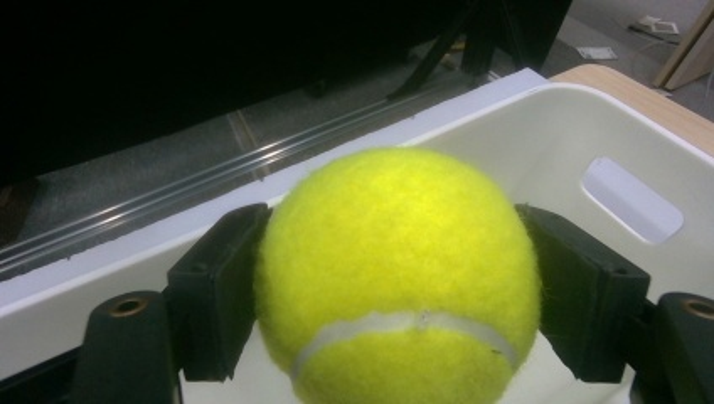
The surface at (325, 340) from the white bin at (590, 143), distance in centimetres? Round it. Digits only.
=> 15
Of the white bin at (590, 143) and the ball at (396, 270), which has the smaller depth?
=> ball
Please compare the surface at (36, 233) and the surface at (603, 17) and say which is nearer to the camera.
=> surface at (36, 233)
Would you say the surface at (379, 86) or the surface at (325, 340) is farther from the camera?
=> surface at (379, 86)
